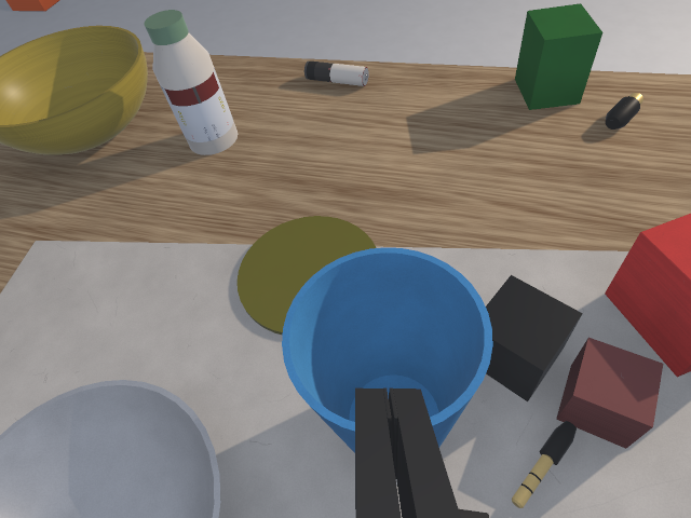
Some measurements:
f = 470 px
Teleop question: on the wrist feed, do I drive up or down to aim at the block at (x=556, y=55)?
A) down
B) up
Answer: B
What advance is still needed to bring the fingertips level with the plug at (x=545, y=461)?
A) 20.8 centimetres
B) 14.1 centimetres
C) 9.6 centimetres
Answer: C
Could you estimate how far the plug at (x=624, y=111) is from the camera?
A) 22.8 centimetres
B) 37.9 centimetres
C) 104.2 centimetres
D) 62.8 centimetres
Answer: B
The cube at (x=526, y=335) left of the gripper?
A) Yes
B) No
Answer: B
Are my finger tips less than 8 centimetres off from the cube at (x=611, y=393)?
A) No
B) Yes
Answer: A
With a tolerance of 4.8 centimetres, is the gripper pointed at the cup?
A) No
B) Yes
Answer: B
